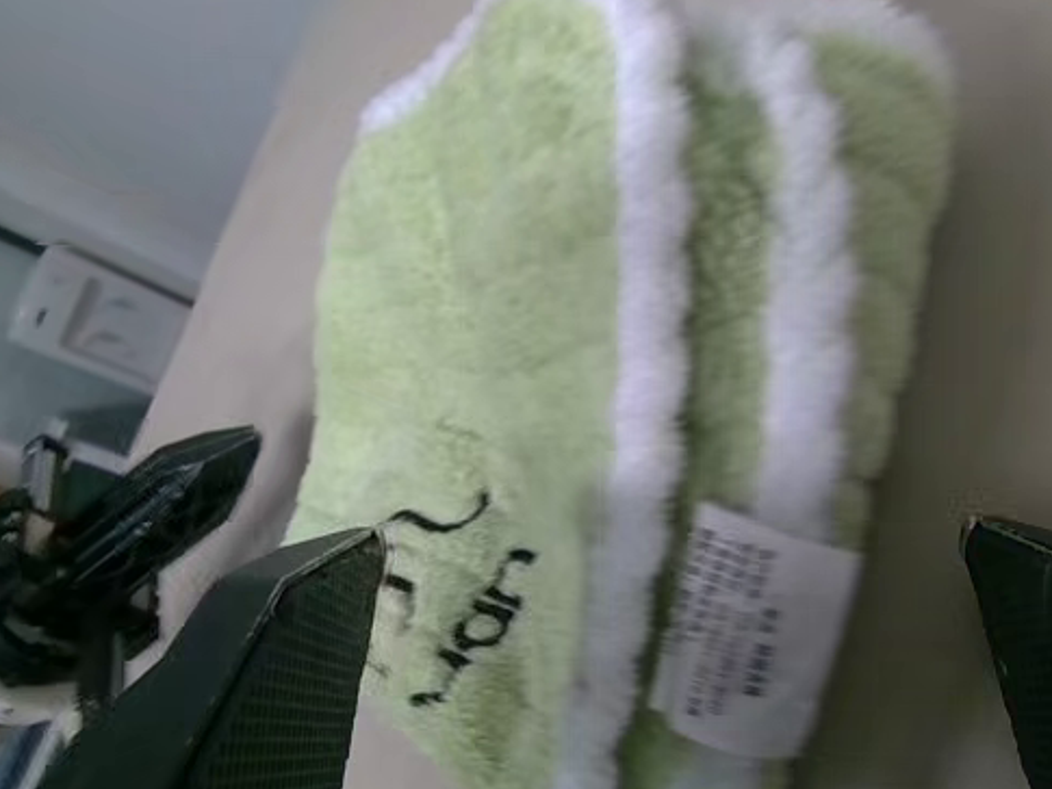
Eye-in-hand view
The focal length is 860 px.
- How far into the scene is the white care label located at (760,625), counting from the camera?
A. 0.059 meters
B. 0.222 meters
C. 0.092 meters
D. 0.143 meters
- C
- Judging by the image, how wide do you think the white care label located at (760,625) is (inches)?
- 0.7 inches.
